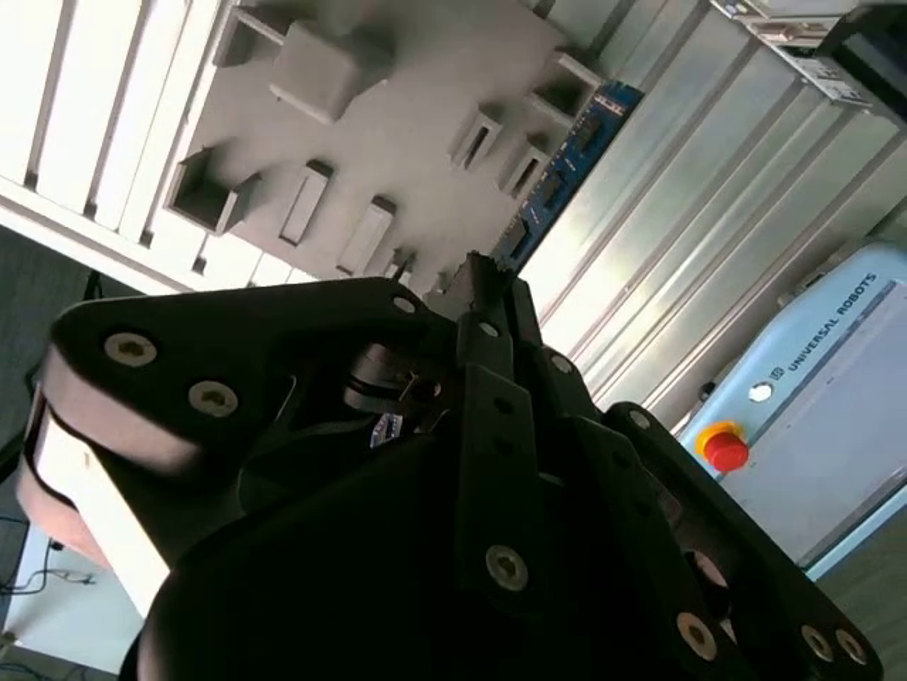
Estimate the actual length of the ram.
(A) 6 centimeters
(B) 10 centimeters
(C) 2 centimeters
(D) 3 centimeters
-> (A)
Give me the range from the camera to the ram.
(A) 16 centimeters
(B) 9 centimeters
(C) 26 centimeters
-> (A)
